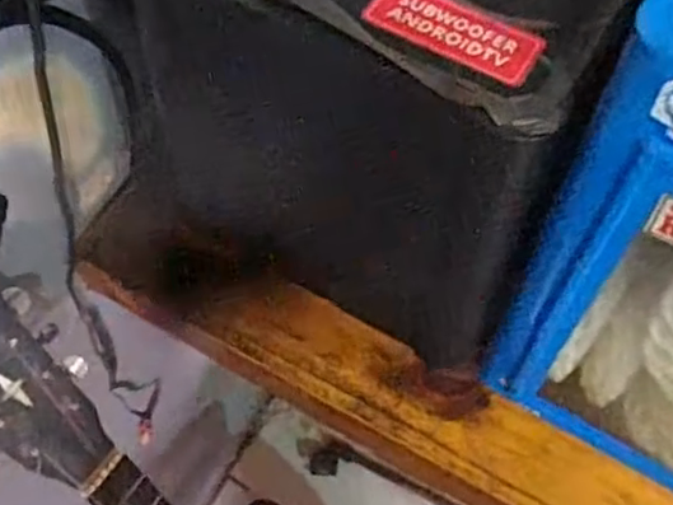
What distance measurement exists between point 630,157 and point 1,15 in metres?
0.37

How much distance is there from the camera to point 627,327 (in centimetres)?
49.2

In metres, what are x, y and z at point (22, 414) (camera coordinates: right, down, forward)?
(-0.221, 0.114, 0.575)

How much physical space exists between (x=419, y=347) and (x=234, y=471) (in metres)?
0.97

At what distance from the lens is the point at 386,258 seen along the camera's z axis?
0.59 metres

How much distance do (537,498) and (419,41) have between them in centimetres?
34.5

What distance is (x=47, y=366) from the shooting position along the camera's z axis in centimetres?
57.3

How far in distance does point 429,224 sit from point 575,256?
0.520 ft

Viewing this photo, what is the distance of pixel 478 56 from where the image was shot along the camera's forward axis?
39.4 centimetres

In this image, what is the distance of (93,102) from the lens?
1.986ft

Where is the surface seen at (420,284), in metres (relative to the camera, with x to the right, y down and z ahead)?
(0.062, 0.023, 0.587)

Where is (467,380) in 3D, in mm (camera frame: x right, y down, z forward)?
(97, 95, 592)

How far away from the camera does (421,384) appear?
59.4 centimetres

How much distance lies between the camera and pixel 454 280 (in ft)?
1.86

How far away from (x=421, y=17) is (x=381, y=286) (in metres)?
0.24

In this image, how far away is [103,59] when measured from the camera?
0.61 m

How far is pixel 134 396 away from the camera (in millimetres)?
943
